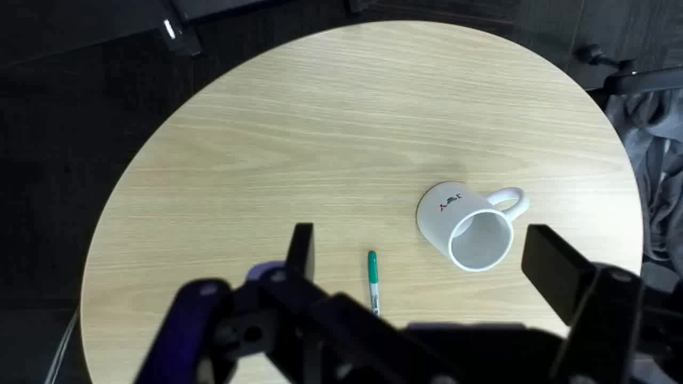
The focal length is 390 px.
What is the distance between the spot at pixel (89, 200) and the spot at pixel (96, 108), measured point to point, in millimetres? 287
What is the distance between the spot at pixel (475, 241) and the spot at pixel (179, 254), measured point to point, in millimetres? 411
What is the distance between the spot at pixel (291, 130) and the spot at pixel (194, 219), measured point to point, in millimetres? 176
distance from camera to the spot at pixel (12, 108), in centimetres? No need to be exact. 110
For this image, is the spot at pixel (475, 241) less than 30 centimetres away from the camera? no
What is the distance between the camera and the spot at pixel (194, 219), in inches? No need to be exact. 21
